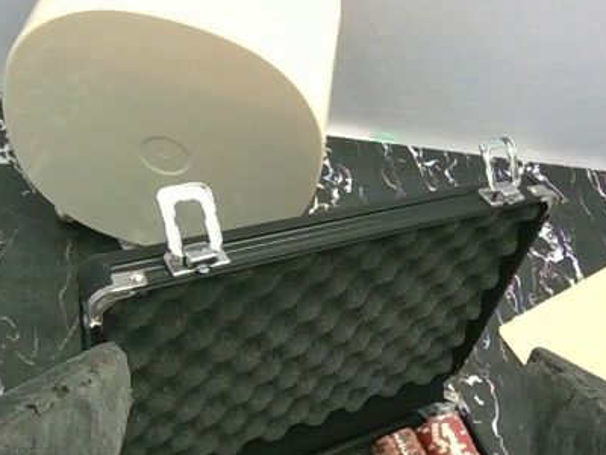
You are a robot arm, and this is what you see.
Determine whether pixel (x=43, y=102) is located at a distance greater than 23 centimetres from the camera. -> yep
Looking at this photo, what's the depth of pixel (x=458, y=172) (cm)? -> I'd say 77.9 centimetres.
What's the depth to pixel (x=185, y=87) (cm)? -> I'd say 43.7 centimetres.
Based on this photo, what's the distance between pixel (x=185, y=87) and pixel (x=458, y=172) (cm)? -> About 43.0 centimetres apart.
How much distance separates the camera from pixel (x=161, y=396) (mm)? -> Estimated at 375 millimetres.
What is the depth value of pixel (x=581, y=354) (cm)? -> Maybe 64.8 centimetres.
